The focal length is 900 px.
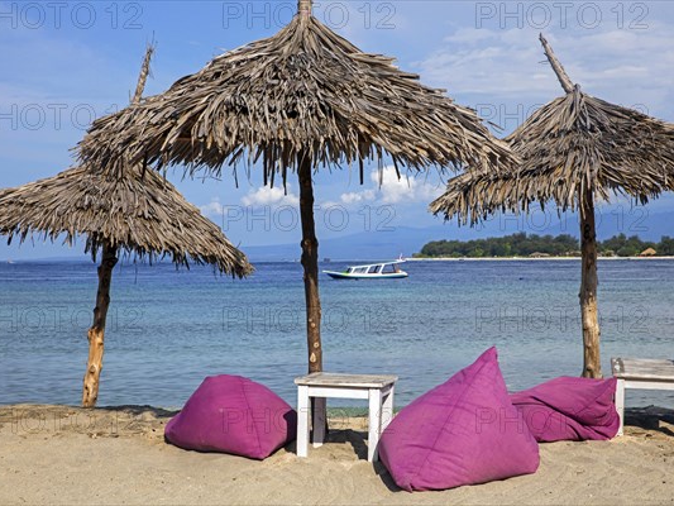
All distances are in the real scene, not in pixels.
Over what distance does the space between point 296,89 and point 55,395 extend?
27.3 feet

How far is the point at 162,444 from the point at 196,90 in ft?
7.82

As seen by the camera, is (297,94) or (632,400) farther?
(632,400)

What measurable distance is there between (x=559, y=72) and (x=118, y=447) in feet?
16.4

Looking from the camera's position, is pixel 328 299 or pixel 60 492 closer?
pixel 60 492

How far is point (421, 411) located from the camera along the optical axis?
17.7 ft

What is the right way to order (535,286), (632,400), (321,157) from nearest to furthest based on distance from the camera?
(321,157) → (632,400) → (535,286)

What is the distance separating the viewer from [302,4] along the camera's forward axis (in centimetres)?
623

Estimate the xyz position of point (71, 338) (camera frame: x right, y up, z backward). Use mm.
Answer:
(-6047, -1944, -20534)

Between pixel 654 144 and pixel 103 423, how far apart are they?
15.5ft

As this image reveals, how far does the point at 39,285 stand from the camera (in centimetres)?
4754

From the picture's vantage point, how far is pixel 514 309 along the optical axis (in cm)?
2796

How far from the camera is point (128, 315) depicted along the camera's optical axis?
2832 centimetres

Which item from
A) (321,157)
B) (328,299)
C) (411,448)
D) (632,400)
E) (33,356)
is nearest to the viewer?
(411,448)

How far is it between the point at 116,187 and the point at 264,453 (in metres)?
3.13

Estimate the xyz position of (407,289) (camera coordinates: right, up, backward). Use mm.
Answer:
(3233, -1645, -40999)

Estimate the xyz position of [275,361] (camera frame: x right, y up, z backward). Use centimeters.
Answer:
(-109, -189, -1575)

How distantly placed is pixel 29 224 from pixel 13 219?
19 centimetres

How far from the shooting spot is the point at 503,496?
4924 mm

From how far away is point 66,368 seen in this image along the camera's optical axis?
15.2 meters

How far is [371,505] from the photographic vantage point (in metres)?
4.83

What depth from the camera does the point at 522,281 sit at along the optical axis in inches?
1835

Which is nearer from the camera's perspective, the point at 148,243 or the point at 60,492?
the point at 60,492
